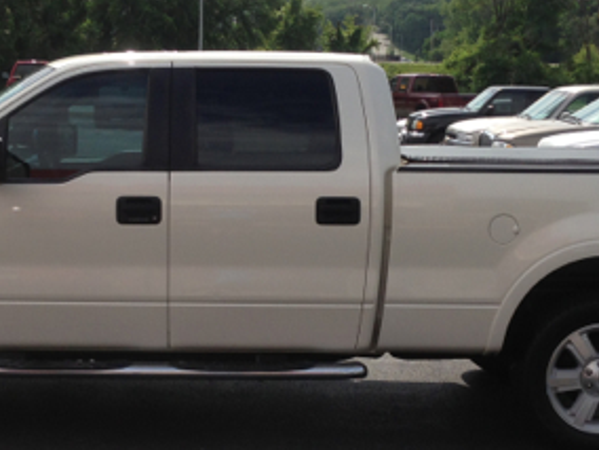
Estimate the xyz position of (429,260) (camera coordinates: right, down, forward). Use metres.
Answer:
(0.64, 0.18, 5.79)

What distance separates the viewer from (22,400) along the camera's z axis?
6.82 meters

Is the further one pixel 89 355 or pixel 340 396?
pixel 340 396

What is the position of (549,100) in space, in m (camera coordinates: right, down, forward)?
(4.47, -2.22, 21.25)

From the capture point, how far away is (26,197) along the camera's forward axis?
18.7 ft

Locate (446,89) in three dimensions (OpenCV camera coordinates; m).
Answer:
(4.07, -3.74, 32.95)

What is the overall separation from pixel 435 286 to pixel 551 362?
2.33ft

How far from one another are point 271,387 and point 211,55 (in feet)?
7.55

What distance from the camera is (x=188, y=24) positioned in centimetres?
6042

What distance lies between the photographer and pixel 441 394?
23.8 feet

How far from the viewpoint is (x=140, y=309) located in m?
5.76

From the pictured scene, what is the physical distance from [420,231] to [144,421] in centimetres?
192

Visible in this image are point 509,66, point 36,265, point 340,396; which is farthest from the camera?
point 509,66

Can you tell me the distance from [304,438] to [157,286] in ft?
3.98

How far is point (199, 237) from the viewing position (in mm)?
5712

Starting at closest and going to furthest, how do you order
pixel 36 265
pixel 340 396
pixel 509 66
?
pixel 36 265, pixel 340 396, pixel 509 66

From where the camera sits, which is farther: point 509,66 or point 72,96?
point 509,66

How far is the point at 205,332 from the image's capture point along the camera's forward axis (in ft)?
19.0

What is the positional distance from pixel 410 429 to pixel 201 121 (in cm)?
207

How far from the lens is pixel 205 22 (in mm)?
61622

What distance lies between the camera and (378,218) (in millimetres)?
5739

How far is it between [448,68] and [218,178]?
6787cm

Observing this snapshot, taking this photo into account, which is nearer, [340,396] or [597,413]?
[597,413]
